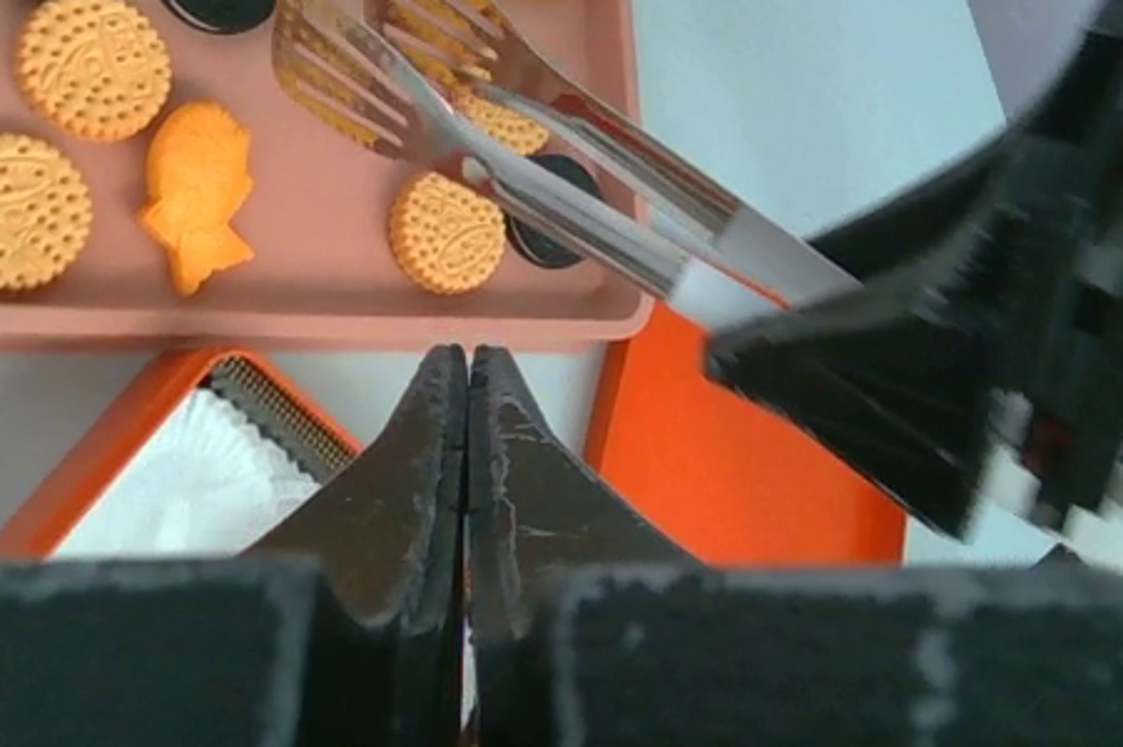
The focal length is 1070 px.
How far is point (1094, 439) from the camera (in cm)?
22.1
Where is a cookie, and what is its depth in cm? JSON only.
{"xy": [11, 200], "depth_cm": 32.1}
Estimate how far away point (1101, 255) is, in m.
0.19
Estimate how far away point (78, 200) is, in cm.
33.3
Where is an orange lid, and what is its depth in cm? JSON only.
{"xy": [750, 496], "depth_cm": 51.1}
